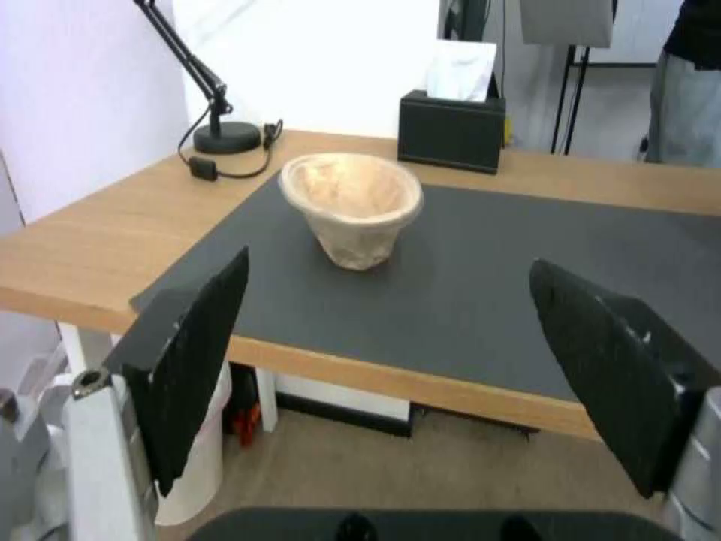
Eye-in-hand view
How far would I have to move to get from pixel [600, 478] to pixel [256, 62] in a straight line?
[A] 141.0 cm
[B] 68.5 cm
A
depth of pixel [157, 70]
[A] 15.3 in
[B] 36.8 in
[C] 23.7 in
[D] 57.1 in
B
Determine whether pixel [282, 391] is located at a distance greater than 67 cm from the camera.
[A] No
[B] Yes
B
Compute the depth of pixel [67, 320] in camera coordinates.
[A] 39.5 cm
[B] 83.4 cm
A
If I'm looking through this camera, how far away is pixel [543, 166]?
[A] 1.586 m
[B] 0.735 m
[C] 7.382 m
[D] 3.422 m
B
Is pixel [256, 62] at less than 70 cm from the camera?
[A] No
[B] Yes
A
